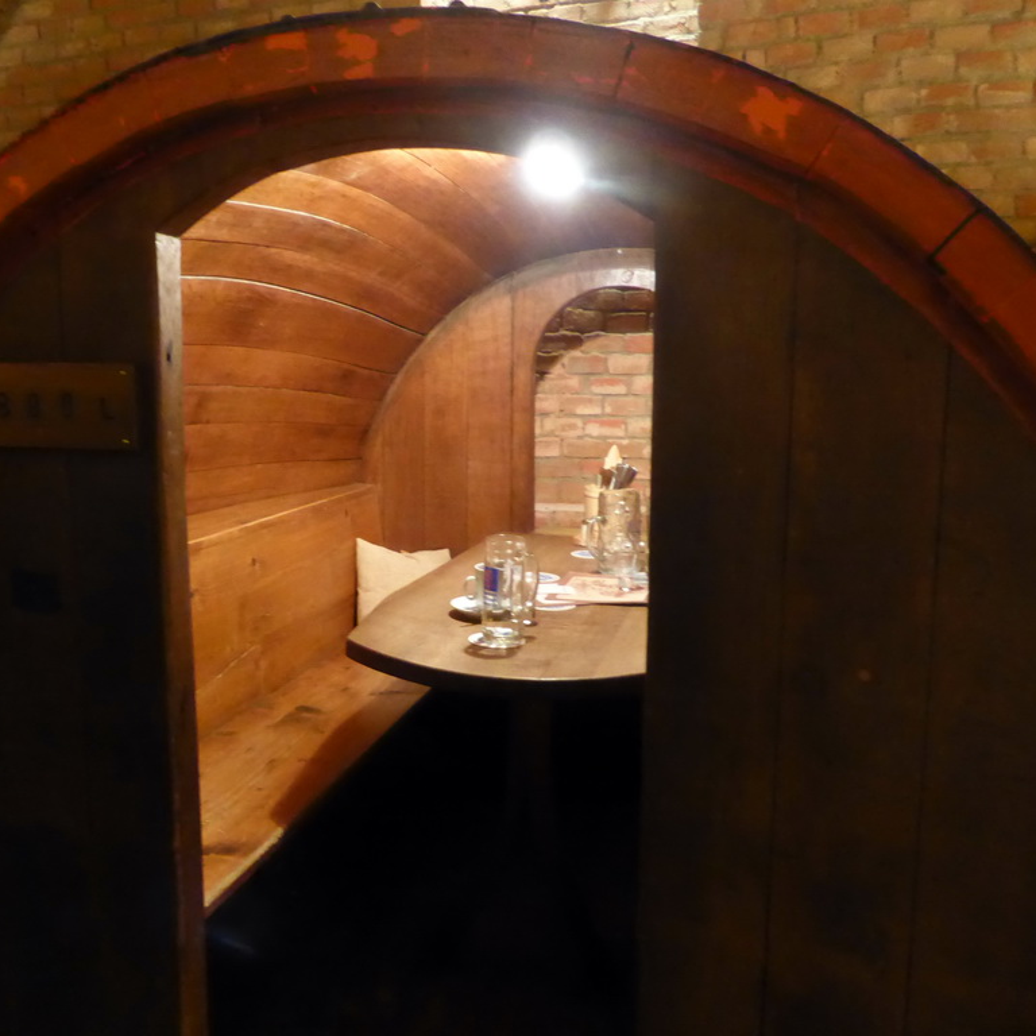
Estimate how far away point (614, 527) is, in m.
3.422
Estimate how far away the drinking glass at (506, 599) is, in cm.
269.1
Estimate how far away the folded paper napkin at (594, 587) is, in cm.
318.8
